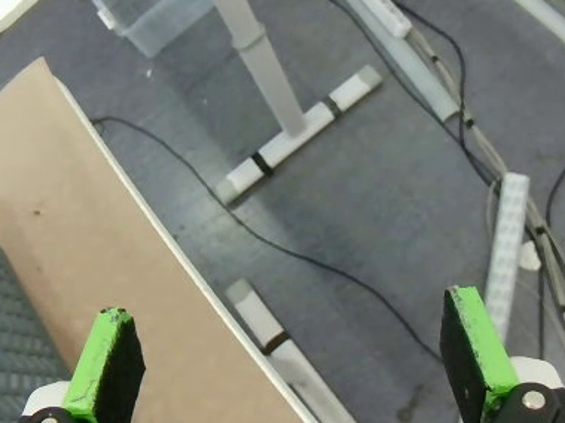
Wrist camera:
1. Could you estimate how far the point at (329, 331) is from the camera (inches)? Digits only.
48.1
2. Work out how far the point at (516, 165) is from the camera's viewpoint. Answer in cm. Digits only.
120.3
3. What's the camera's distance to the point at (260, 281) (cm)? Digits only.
129.4
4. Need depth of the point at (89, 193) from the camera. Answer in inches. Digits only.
15.4
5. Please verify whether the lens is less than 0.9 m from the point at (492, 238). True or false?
False.
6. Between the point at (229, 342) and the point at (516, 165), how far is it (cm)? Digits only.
106.8
